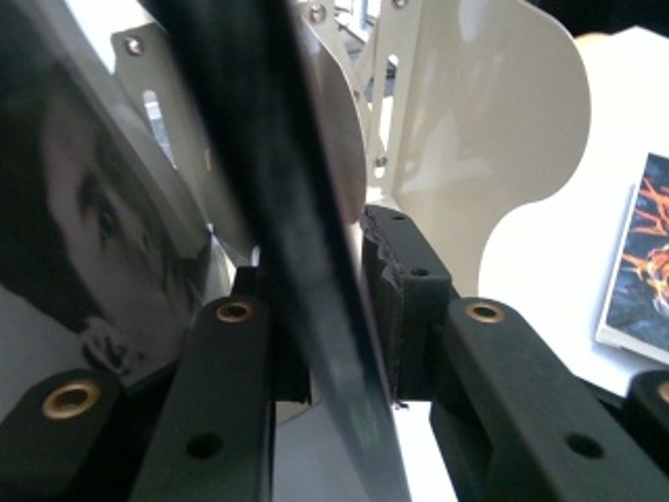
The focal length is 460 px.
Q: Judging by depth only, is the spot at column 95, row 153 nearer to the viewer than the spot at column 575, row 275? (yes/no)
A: yes
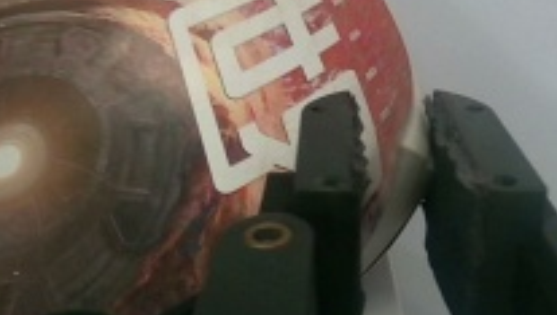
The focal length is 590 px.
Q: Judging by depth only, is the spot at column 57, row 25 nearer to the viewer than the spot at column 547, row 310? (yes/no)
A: no
